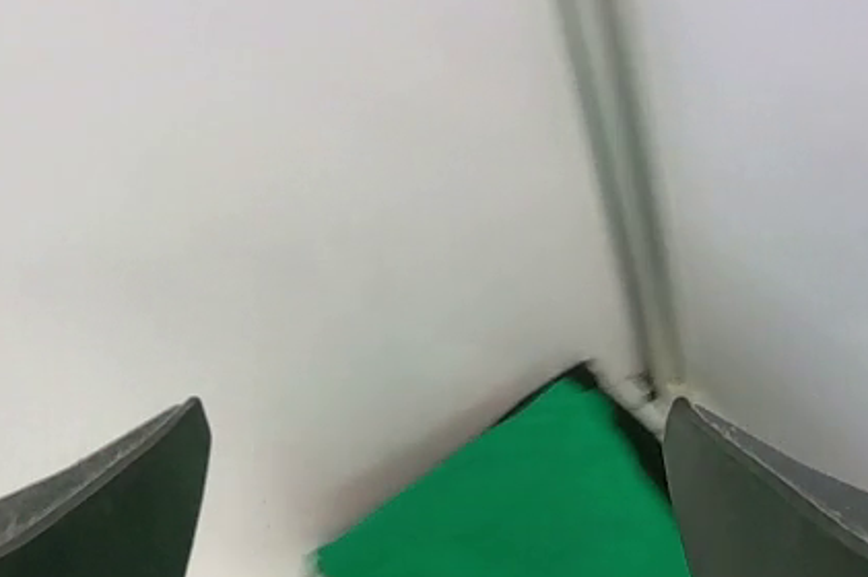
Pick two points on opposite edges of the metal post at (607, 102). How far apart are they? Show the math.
Actual size ≈ 3.0 cm
Edges: (582, 108), (636, 97)
Size in pixels = √((636 - 582)² + (108 - 97)²) = 55 px
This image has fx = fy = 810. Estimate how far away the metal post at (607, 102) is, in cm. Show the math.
Depth = focal length × actual size / size in pixels = 810 × 3.0 / 55 = 44.2 cm
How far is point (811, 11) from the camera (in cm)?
28.8
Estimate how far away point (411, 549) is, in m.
0.517
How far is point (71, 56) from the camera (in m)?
0.314
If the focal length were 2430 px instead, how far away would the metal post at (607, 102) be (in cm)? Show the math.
Depth = focal length × actual size / size in pixels = 2430 × 3.0 / 55 = 132.5 cm
